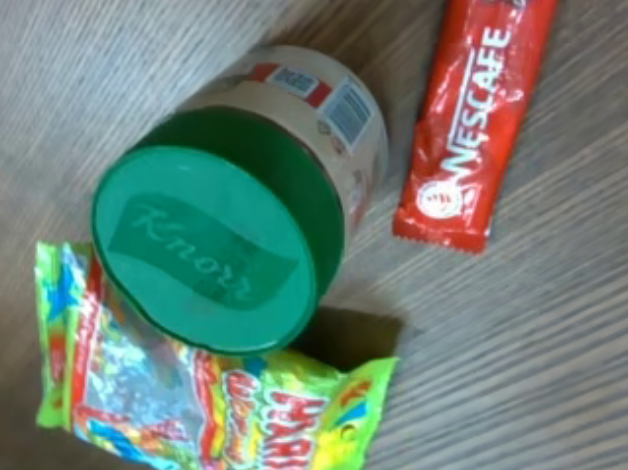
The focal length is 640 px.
Estimate the camera's range to the surface at 412,172. (Unit: cm)
Answer:
roughly 22.0 cm
How much distance separates the camera from the surface at 341,111, in cm?
Answer:
roughly 19.0 cm
How far away does the surface at 378,278 sit from the point where this was shot, in cm?
Answer:
roughly 25.8 cm
please estimate depth for the surface at 276,176
(Unit: cm)
Answer:
roughly 15.3 cm
What's the distance to the surface at 65,209 from the camera position, in cm?
Answer:
roughly 29.2 cm
From the camera's point of view, is the surface at 544,372 more than 58 cm away? Answer yes or no.
Answer:
no
How far does the surface at 325,65 lie from the point of view of this shot, in cm?
Answer:
roughly 20.2 cm
